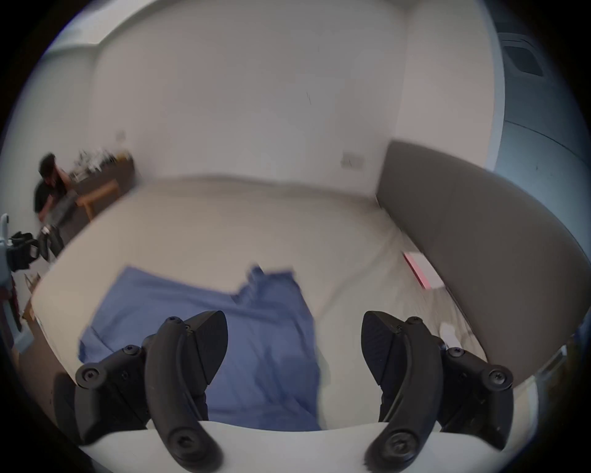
Input: From the camera, how far is the spot at pixel (x=221, y=192) (meters)?
Output: 1.053 m
Input: How far off is the spot at pixel (x=217, y=301) from whoever took this picture (meters)?
Output: 0.444 m
Input: Compare the depth of the spot at pixel (x=267, y=217) and the spot at pixel (x=270, y=111); which is closer to the camera?
Output: the spot at pixel (x=267, y=217)
Input: Which is further into the scene, the spot at pixel (x=229, y=130) or the spot at pixel (x=239, y=333)?
Output: the spot at pixel (x=229, y=130)
Input: Guess how far the spot at pixel (x=356, y=143) is from the lens. Use meters.
Output: 1.125 m
